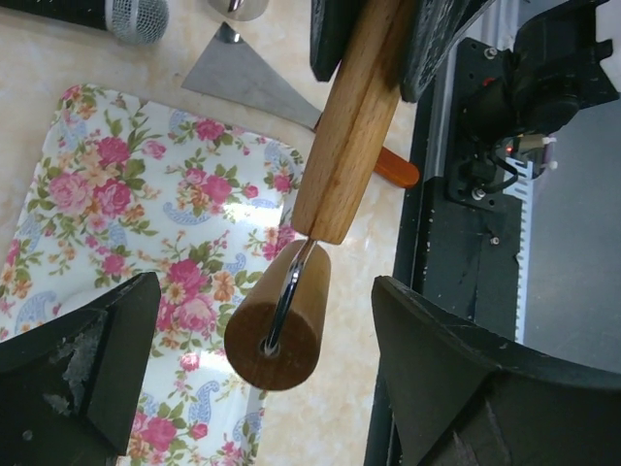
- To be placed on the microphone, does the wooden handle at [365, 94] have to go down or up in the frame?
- up
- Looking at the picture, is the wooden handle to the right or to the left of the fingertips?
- right
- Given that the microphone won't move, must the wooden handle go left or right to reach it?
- left
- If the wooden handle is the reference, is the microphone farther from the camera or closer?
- farther
